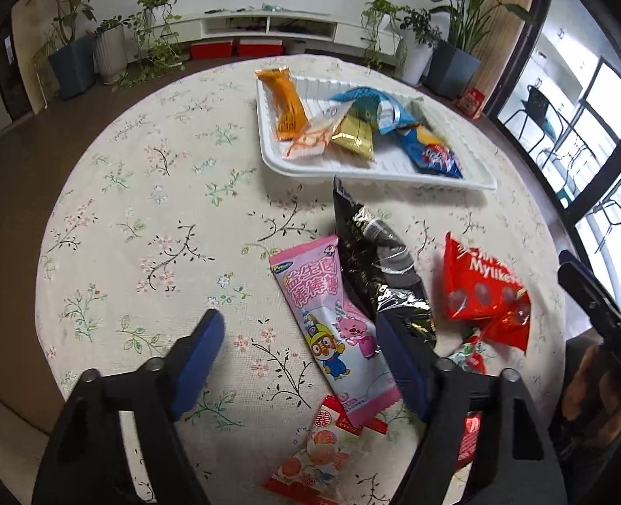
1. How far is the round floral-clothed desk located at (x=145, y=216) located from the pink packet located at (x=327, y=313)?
About 15.7cm
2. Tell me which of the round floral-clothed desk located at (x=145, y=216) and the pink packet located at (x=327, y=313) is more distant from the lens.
The round floral-clothed desk
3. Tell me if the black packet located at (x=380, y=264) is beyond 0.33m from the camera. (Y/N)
N
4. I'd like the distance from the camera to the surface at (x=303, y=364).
About 13.9cm
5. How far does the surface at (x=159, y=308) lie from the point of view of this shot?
About 13.8cm
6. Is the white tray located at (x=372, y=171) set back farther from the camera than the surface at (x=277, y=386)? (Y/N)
Y
